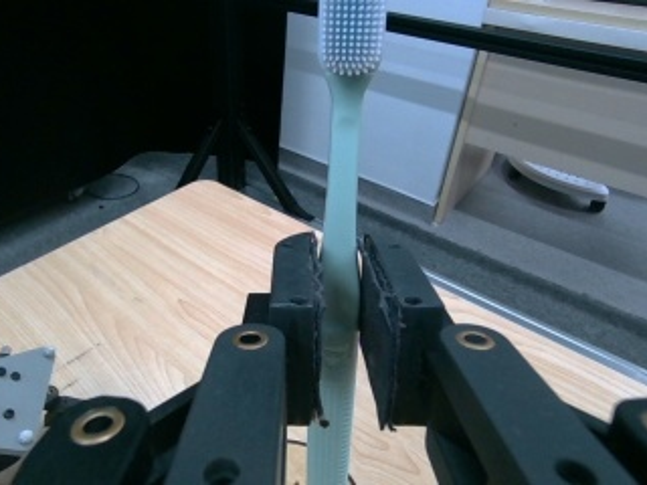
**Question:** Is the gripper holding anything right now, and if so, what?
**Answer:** Yes, it has a pale green toothbrush between its black jaws.

**Question:** what's the real distance the pale mint-green plastic toothbrush at (338, 203) to pixel (19, 118)
Answer in a sentence.
**Answer:** The real-world distance between the pale mint-green plastic toothbrush at (338, 203) and pixel (19, 118) is approximately 1.45 m.

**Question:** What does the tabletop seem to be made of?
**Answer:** Light wood or wood-look laminate

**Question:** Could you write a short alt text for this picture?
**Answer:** A black robotic gripper holds a pale green toothbrush upright over a light wood-grain table.

